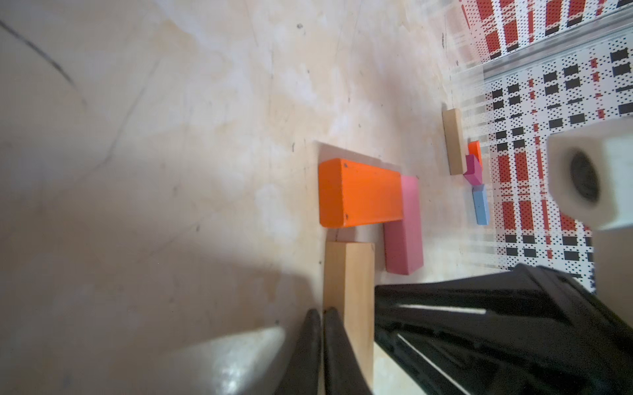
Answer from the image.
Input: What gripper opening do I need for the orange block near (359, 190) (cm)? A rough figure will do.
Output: The orange block near (359, 190) measures 3 cm across.
